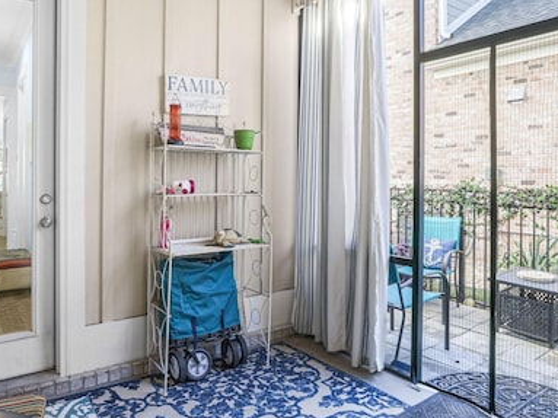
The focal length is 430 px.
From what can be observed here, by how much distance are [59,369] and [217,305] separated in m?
0.97

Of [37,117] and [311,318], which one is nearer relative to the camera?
[37,117]

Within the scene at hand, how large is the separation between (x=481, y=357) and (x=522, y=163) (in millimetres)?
1145

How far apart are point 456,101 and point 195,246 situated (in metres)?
1.80

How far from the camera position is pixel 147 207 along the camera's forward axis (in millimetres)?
2758

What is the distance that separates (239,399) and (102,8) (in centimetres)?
242

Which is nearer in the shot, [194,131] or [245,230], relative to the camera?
[194,131]

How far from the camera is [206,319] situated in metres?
2.75

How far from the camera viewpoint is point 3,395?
2.30m

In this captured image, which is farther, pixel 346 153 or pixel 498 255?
pixel 346 153

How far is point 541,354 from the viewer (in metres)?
2.25

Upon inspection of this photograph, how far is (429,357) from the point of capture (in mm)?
2774

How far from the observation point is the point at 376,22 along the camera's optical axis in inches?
106

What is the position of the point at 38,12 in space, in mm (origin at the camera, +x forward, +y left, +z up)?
(2373, 1385, 1133)

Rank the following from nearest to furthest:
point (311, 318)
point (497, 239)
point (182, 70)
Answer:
1. point (497, 239)
2. point (182, 70)
3. point (311, 318)

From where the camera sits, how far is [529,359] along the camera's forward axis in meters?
2.29

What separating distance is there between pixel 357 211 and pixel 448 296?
2.42ft

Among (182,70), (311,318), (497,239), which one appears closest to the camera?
(497,239)

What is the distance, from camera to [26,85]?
2.39 meters

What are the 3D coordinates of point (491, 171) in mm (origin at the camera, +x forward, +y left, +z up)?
(2359, -1130, 208)

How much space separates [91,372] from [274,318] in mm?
1369

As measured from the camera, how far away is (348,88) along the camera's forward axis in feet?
9.58

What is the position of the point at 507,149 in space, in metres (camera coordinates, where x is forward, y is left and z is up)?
(2.29, -1.18, 0.32)
